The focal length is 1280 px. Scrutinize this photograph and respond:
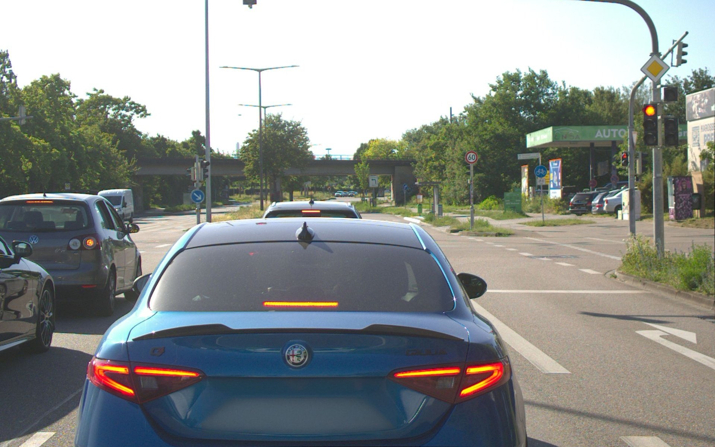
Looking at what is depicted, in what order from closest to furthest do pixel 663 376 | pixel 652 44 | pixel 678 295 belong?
pixel 663 376 → pixel 678 295 → pixel 652 44

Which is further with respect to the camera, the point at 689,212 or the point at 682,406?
the point at 689,212

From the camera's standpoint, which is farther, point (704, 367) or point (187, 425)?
point (704, 367)

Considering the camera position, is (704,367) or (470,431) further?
(704,367)

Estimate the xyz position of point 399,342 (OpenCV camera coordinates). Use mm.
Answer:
(158, 443, 4607)

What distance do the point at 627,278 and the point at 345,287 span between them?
2015 cm

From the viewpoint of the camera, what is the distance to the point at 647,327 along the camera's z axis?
51.3ft

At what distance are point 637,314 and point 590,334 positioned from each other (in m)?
2.96

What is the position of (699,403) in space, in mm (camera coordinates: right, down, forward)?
(2632, 1399, 9757)

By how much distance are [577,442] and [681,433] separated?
0.83m

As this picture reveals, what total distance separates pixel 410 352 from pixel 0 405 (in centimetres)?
553

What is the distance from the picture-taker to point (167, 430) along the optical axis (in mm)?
4612

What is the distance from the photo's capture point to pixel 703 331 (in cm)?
1520

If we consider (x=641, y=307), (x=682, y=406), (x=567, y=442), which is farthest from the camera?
(x=641, y=307)

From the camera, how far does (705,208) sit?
55682 mm

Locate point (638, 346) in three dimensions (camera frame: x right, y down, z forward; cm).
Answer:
(301, 135, 1356)

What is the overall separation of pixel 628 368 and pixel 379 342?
24.8ft

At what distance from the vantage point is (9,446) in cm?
781

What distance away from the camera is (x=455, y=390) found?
15.1ft

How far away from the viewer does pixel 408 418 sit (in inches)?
183

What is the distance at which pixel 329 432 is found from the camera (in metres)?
4.58

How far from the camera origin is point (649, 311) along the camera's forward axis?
58.6ft

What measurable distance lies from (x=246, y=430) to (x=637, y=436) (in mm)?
4283
